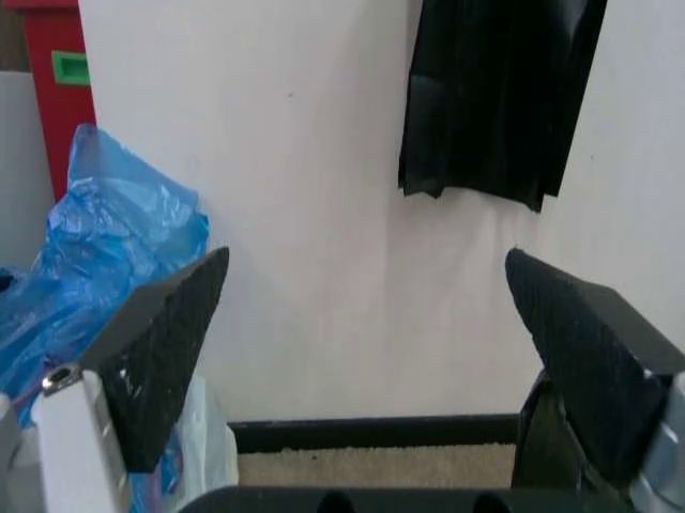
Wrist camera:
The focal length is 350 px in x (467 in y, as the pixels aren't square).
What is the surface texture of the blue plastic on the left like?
It is crinkled and wrinkled, with shiny creases.
Is distance camera to the blue bags at (x=103, y=258) smaller than 50 cm? Answer in JSON.
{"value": true}
If I'm looking through this camera, how far away is the point at (x=628, y=343) in cm? Answer in JSON.
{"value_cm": 7.9}
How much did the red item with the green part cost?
Can't tell from the photo.
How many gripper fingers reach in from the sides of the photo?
There are two gripper fingers.
